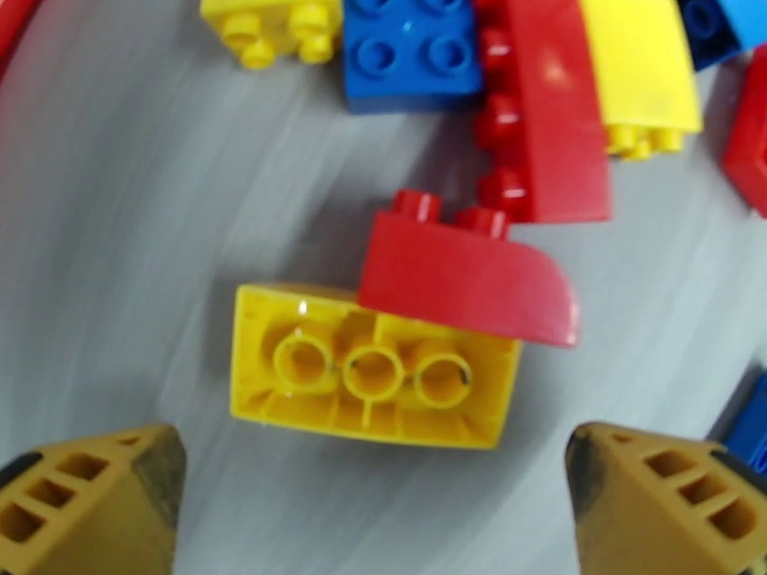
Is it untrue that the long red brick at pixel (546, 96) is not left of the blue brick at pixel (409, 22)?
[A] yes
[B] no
[B] no
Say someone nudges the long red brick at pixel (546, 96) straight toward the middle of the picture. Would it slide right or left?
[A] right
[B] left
[B] left
